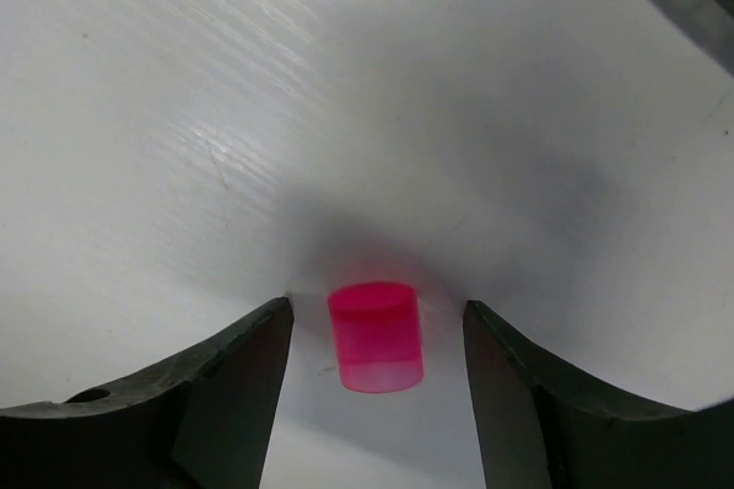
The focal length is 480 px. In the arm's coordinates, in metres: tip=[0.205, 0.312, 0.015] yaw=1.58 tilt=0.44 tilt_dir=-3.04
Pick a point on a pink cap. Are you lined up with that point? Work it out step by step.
Pink cap: pixel (373, 315)
Where the gripper would land: (375, 312)
Gap right in the picture ≈ 0.000 m
Gap up in the picture ≈ 0.005 m
Picture right, in the arm's axes = (cos(yaw), sin(yaw)) = (cos(1.58), sin(1.58)) = (-0.009, 1.000)
Picture up, in the arm's axes = (-sin(yaw), cos(yaw)) = (-1.000, -0.009)
Move = gap right × picture right + gap up × picture up = 0.000 × (-0.009, 1.000) + 0.005 × (-1.000, -0.009) = (-0.005, 0.000) m
New position = tip + move = (0.205, 0.312) + (-0.005, 0.000) = (0.200, 0.312) m
Length of the move = √((-0.005)² + 0.000²) = 0.005 m
Lined up (within 0.02 m)? 0.005 < 0.02, so yes
